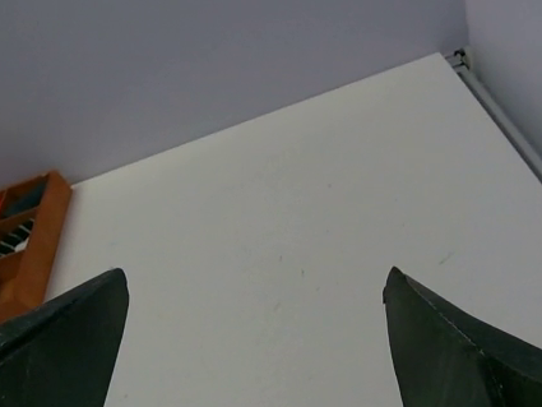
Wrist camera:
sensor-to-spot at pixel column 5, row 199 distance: 794 mm.
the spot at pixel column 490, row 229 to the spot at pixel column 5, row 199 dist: 707 mm.
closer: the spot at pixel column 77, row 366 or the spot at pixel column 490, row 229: The spot at pixel column 77, row 366.
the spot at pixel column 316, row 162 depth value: 664 mm.
